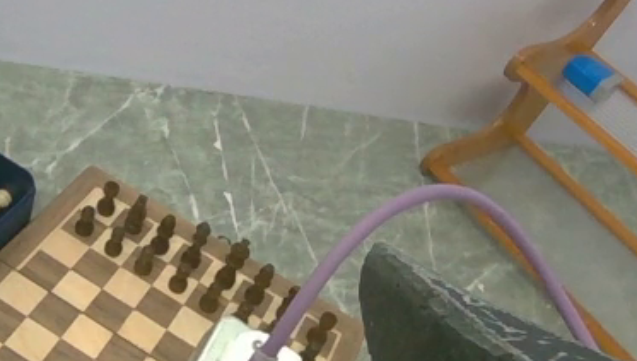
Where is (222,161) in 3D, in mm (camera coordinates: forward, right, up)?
(775, -102, 20)

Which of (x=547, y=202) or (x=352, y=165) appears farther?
(x=547, y=202)

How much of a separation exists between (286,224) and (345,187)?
104 millimetres

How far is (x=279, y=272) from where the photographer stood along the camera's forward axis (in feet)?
2.297

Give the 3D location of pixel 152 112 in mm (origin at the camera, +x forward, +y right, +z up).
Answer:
(787, -181, 75)

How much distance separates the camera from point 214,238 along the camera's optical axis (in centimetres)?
66.4

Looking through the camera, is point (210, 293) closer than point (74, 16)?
Yes

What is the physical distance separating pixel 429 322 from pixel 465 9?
793mm

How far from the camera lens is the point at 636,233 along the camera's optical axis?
0.954 meters

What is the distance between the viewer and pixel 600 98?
0.851m

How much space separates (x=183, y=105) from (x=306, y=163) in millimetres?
151

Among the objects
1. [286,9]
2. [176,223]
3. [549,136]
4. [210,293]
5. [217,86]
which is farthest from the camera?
[549,136]

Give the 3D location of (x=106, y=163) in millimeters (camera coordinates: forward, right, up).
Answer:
(705, -209, 17)

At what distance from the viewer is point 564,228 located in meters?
0.912

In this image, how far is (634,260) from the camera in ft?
3.011

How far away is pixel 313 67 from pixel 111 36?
0.237 meters

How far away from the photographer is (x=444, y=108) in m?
0.967

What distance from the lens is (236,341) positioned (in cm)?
35.0

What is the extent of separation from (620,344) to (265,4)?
494 millimetres

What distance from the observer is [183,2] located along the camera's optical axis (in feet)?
2.513

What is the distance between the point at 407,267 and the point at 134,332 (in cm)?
47.2

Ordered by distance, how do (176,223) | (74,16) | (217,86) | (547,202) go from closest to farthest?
1. (176,223)
2. (74,16)
3. (217,86)
4. (547,202)

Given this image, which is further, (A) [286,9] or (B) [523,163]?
(B) [523,163]
